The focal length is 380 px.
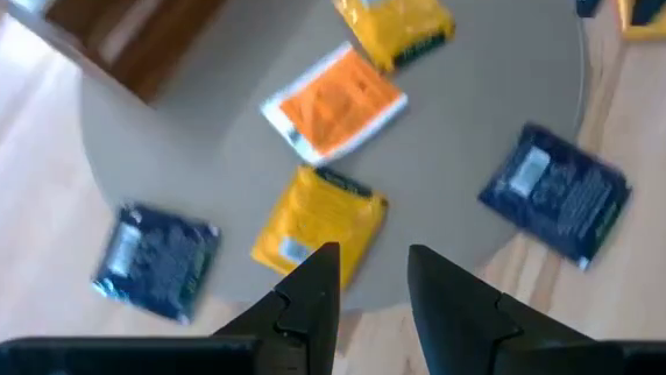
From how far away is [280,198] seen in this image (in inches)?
10.44

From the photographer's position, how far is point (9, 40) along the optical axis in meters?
0.331

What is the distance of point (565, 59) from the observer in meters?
0.268

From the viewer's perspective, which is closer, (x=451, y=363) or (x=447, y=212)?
(x=451, y=363)

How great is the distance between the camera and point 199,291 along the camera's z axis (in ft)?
0.839

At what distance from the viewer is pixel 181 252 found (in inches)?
10.29

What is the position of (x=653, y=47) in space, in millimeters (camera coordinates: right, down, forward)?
(231, -101, 263)

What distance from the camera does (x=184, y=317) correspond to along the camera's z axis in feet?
0.821

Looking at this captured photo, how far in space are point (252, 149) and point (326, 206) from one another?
72 millimetres

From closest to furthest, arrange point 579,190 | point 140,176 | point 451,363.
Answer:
1. point 451,363
2. point 579,190
3. point 140,176

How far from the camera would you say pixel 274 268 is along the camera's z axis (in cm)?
25.1

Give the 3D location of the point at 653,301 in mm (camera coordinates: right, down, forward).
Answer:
(199, 70, 222)

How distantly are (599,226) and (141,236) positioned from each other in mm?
305

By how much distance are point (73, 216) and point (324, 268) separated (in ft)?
0.892

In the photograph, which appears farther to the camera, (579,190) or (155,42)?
(155,42)

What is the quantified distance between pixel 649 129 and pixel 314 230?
9.37 inches

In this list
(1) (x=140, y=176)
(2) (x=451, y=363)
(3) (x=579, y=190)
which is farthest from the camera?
(1) (x=140, y=176)

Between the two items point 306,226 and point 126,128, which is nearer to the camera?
point 306,226

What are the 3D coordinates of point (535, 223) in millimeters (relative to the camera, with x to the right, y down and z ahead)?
(130, 23, 236)

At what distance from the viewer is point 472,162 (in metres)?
0.257

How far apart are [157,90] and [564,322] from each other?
0.331 metres

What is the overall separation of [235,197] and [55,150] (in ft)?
0.501

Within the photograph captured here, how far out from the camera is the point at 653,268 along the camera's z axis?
0.227 meters
